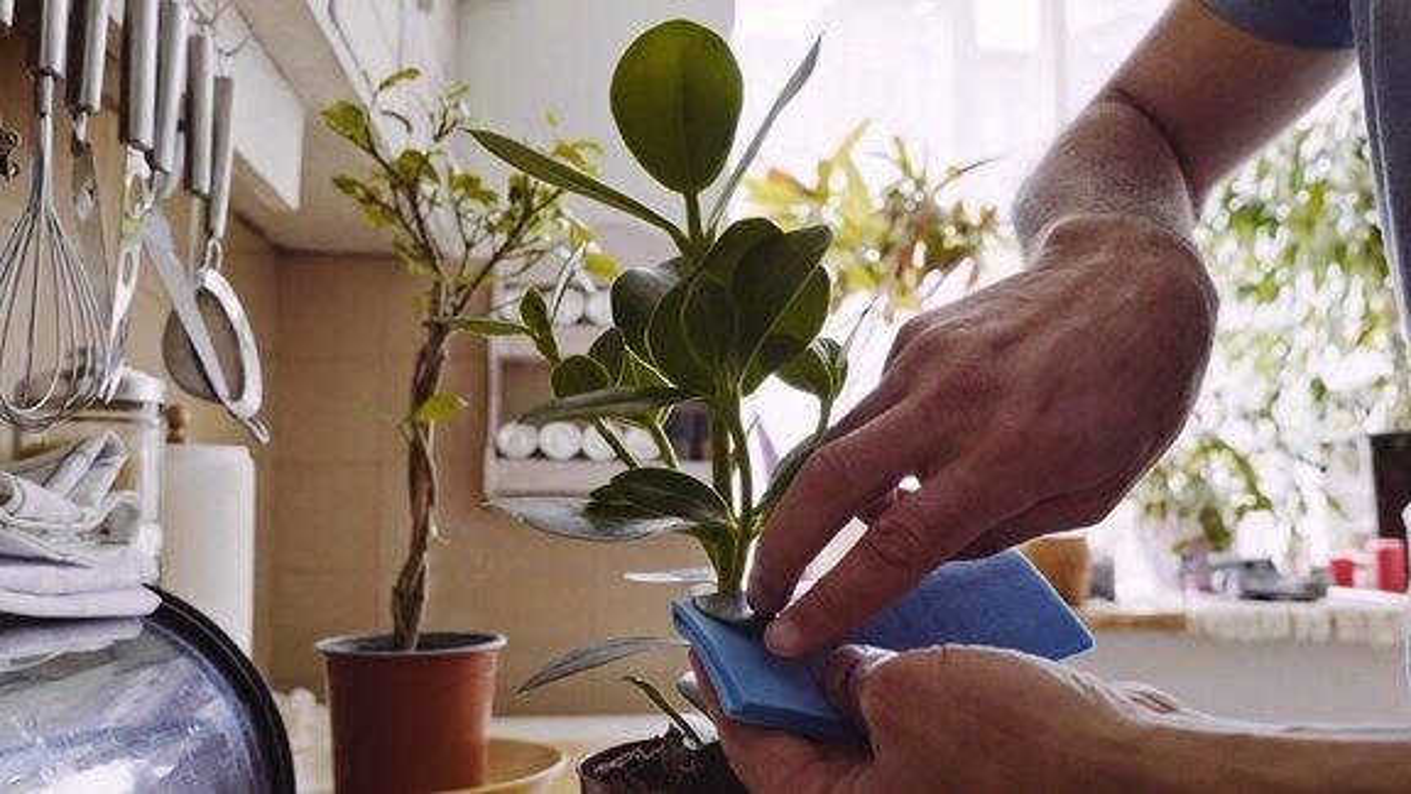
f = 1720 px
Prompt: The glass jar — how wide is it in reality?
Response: approximately 4.2in

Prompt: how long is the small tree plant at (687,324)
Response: approximately 13.5in

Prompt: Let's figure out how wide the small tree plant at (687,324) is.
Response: approximately 6.1in

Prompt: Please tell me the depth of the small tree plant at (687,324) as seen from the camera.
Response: approximately 32.2in

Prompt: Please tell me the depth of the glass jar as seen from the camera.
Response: approximately 47.8in

